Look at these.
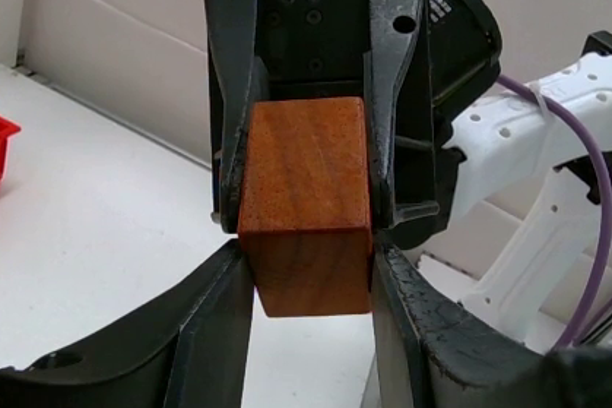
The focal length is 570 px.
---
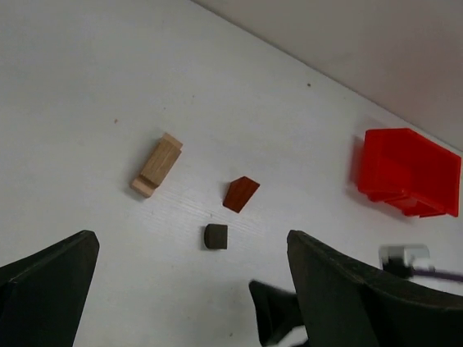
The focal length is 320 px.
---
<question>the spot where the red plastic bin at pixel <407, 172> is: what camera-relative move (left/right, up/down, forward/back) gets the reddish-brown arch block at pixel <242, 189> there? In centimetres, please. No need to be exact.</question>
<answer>35 right, then 4 up, then 16 forward</answer>
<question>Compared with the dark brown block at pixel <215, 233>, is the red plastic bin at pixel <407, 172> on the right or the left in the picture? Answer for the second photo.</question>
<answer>right</answer>
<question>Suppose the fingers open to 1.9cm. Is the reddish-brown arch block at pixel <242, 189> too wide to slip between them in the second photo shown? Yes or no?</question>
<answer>yes</answer>
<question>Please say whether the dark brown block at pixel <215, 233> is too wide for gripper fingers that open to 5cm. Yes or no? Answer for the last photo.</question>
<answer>no</answer>
